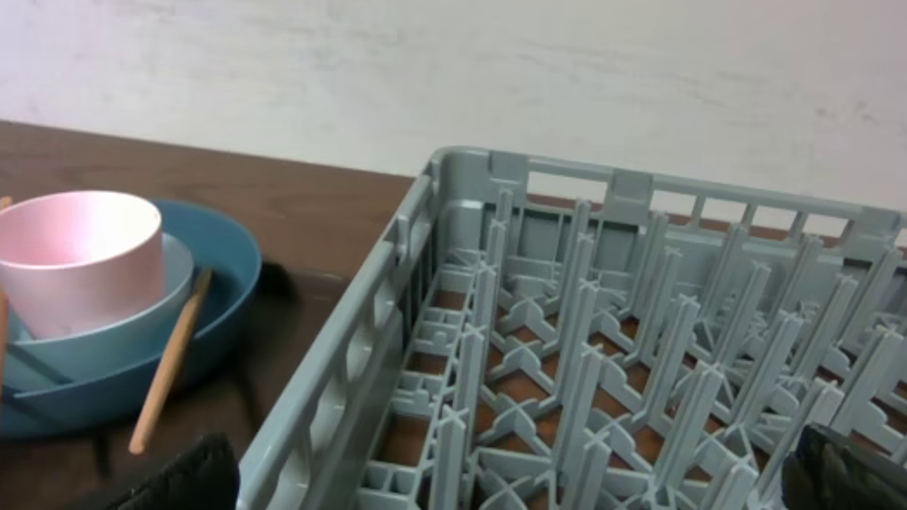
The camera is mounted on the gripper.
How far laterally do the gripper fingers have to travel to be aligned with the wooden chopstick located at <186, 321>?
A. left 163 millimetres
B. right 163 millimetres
A. left 163 millimetres
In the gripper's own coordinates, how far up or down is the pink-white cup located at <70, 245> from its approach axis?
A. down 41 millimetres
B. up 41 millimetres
A. down 41 millimetres
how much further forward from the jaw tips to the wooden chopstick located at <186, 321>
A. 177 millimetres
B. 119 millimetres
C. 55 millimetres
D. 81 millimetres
A. 177 millimetres
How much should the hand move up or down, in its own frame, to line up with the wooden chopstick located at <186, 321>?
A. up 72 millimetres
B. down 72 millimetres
B. down 72 millimetres
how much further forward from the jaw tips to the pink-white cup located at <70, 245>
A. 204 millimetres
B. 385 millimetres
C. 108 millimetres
A. 204 millimetres
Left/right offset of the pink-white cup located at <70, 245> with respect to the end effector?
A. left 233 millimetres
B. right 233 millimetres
A. left 233 millimetres
